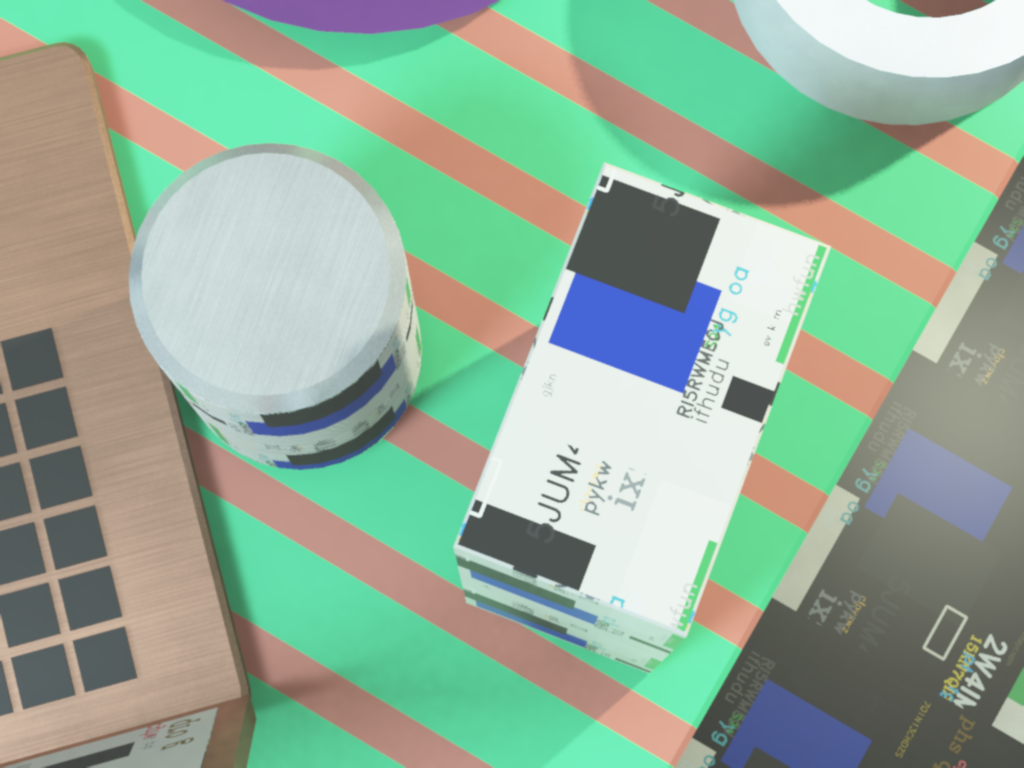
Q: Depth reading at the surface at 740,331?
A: Approximately 55.6cm
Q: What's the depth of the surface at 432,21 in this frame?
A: Approximately 71.5cm
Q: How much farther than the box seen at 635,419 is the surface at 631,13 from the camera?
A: Approximately 17.9cm
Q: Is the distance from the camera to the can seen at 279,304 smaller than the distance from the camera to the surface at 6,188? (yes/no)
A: Yes
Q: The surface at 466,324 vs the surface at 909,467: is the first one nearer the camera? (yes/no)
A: Yes
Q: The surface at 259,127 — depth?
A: Approximately 72.4cm
